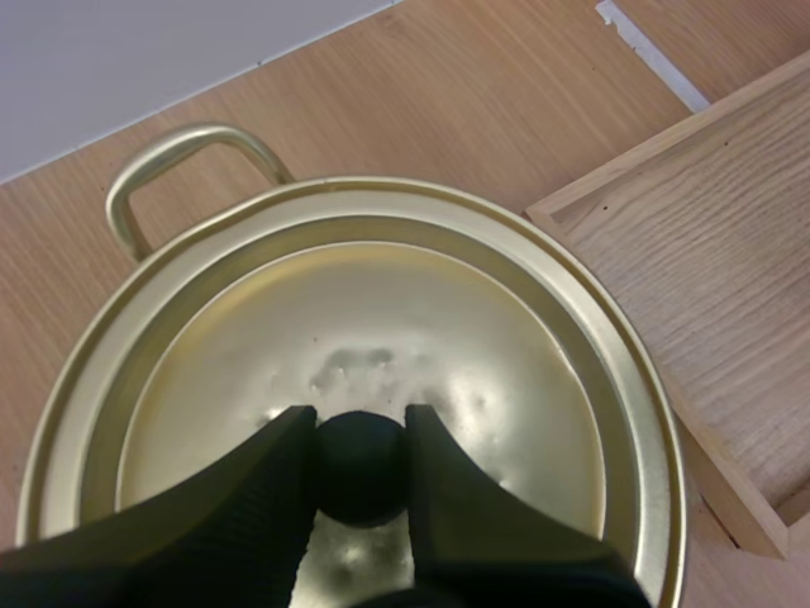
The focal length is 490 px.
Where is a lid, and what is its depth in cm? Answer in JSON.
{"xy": [342, 294], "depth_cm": 14.5}
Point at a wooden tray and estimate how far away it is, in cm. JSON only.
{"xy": [690, 224], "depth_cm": 22.7}
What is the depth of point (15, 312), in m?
0.214
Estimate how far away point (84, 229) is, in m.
0.227
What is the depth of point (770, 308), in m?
0.217
